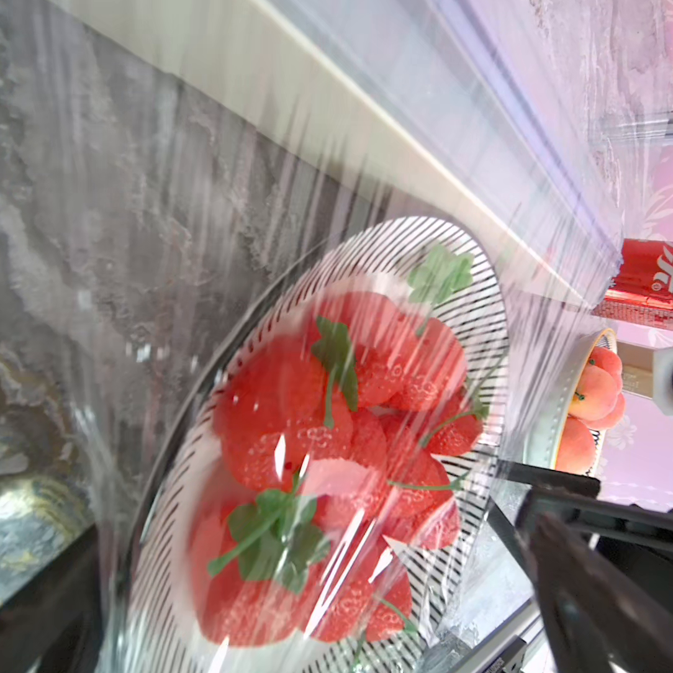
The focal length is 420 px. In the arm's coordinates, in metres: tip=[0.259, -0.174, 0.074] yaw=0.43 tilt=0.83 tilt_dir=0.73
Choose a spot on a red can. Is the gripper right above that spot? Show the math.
Red can: pixel (672, 285)
Where the gripper would land: (260, 485)
Offset right in the image ≈ 0.344 m
Offset up in the image ≈ 0.005 m
Image right, in the arm's axes = (cos(yaw), sin(yaw)) = (cos(0.43), sin(0.43)) = (0.909, 0.417)
Image up, in the arm's axes = (-sin(yaw), cos(yaw)) = (-0.417, 0.909)
Move = offset right × image right + offset up × image up = 0.344 × (0.909, 0.417) + 0.005 × (-0.417, 0.909) = (0.311, 0.148) m
Target = tip + move = (0.259, -0.174) + (0.311, 0.148) = (0.570, -0.026) m
Distance to move = √(0.311² + 0.148²) = 0.344 m
Lined up (within 0.02 m)? 0.344 ≥ 0.02, so no
